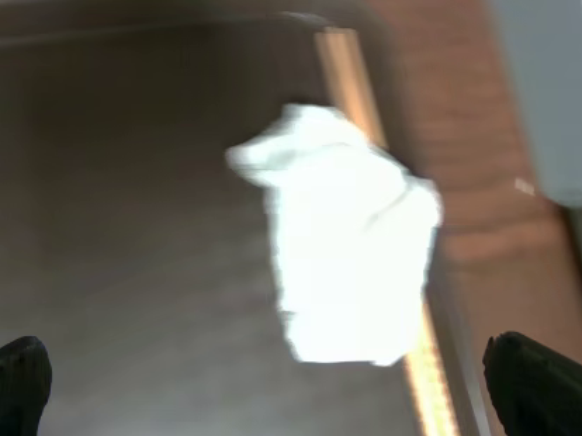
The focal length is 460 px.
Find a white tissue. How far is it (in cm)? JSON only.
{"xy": [352, 208], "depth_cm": 21.6}
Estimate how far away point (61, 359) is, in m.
0.185
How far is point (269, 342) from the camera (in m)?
0.212
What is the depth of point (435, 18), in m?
0.262
